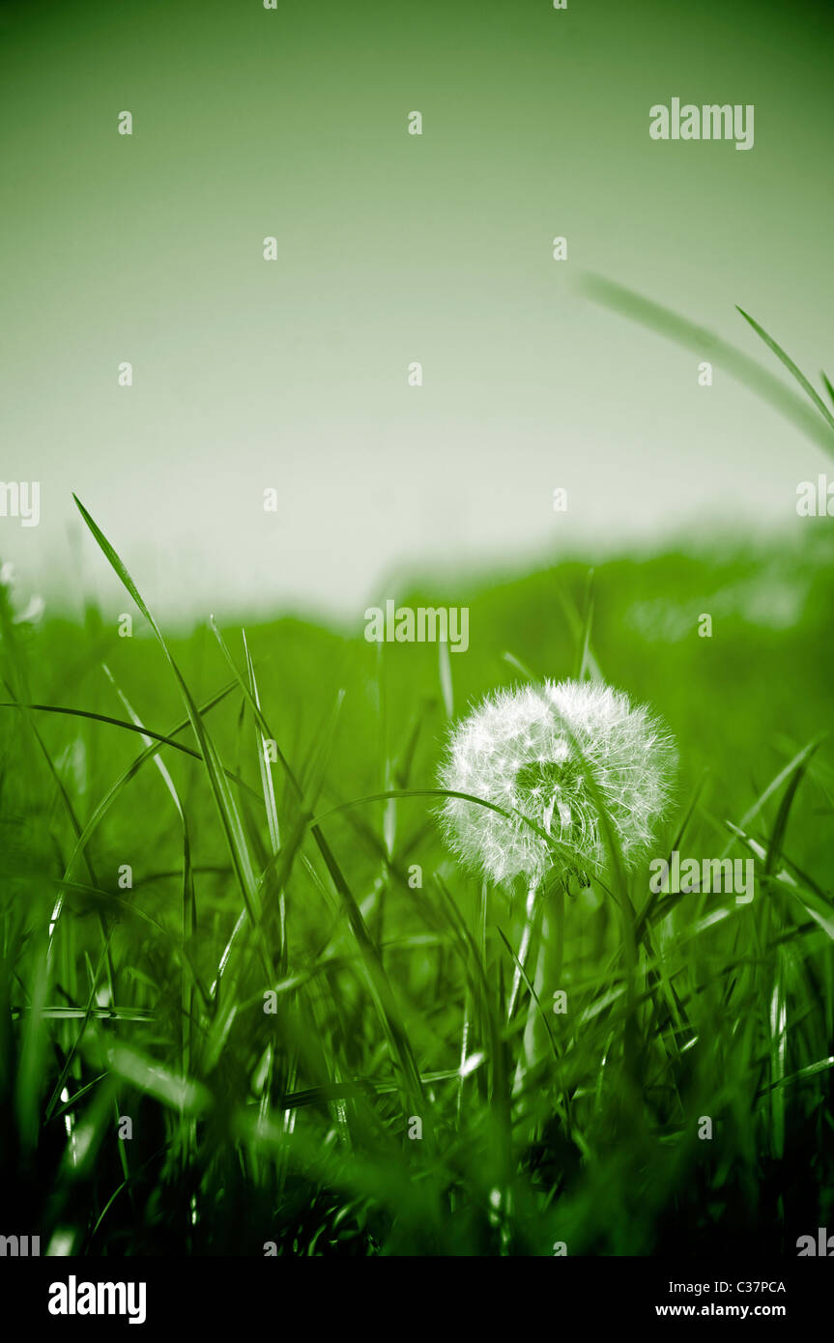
The white dandelion puff measures 0.046 meters across.
The segment joining the dandelion stem at (523, 949) and the white dandelion puff at (557, 781) has a length of 0.032 meters.
From the look of it, the dandelion stem is 0.165 meters from the camera.
In this image, the depth of the white dandelion puff is roughly 0.165 meters.
